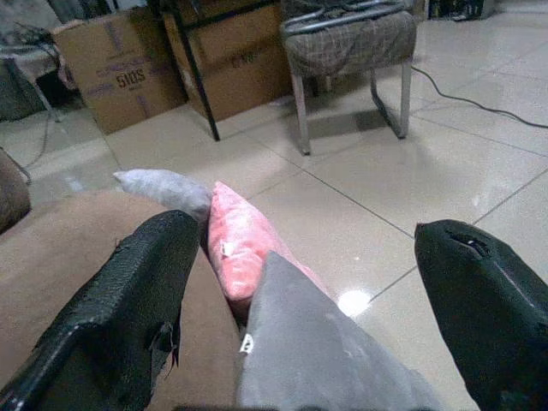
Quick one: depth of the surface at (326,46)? About 106.2cm
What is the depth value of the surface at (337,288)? About 83.1cm
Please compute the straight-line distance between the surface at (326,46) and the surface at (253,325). About 93.0cm
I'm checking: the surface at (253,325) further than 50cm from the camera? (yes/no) No
